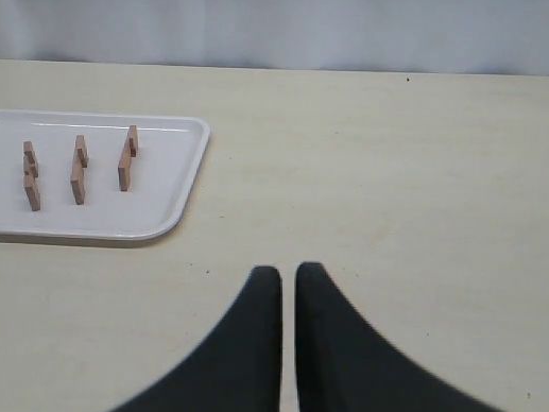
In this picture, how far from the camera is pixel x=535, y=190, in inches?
18.7 inches

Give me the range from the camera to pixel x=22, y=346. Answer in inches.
13.2 inches

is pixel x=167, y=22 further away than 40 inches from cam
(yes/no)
No

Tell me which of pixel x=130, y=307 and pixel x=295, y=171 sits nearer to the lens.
Pixel x=130, y=307

